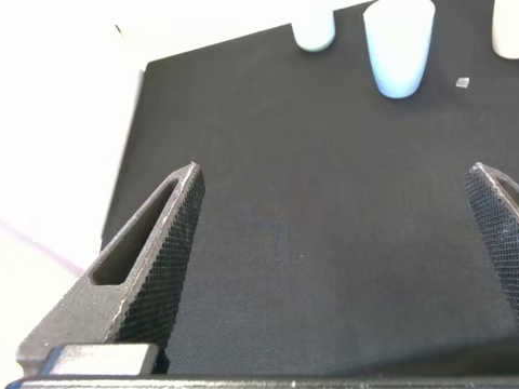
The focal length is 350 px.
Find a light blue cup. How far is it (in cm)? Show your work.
Pixel: (399, 19)
Edges: (368, 49), (428, 49)
Size in pixels = 428 - 368 = 60 px
Actual size ~ 7.0 cm
Distance = focal length * actual size / size in pixels = 350 * 7.0 / 60 = 40.8 cm
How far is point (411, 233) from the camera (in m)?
0.333
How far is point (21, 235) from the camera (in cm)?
32.8
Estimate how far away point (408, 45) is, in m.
0.391
